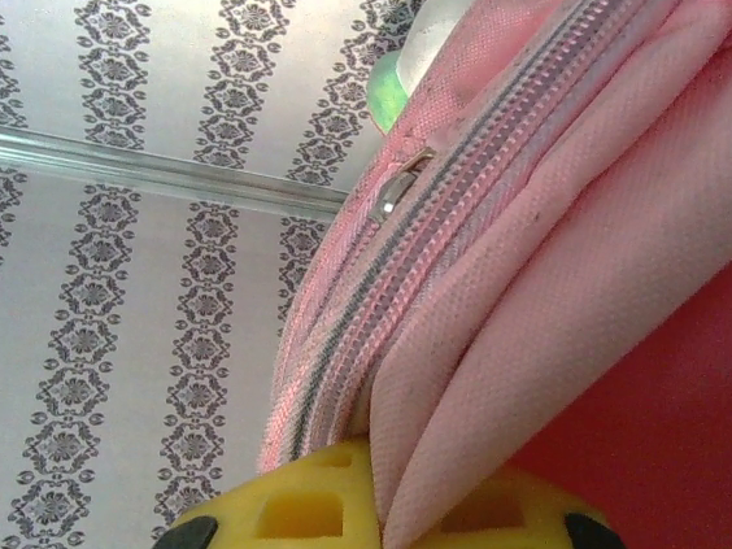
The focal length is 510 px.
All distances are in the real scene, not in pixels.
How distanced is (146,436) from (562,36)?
632mm

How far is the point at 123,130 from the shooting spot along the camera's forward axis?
664 millimetres

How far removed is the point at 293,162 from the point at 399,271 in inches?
27.44

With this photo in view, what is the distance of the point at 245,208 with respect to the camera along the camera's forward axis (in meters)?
0.767

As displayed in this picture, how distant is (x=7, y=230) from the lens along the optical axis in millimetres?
625

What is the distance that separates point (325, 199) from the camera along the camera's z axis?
2.628 ft

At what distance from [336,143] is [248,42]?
0.626ft

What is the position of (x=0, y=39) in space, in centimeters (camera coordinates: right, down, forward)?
(-38.5, -24.7, 53.7)

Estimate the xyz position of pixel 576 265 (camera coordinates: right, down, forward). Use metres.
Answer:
(0.027, -0.001, 0.064)

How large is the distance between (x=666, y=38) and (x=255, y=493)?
3.27 inches

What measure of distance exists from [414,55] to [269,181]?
1.249 ft

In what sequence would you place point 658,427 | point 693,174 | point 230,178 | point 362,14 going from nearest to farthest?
point 693,174 < point 658,427 < point 362,14 < point 230,178

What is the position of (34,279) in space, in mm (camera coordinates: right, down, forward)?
(-397, 6, 614)

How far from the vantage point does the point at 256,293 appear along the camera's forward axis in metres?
0.717

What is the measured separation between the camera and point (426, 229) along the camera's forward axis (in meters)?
0.072

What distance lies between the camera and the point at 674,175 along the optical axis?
6.2 centimetres

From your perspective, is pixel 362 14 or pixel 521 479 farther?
pixel 362 14

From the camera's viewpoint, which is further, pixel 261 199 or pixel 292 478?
pixel 261 199

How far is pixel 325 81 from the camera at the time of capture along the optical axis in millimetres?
611

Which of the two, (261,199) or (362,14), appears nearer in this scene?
(362,14)

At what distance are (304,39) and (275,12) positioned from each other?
43 mm

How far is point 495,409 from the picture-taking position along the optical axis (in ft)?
0.204

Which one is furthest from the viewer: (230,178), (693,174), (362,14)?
(230,178)
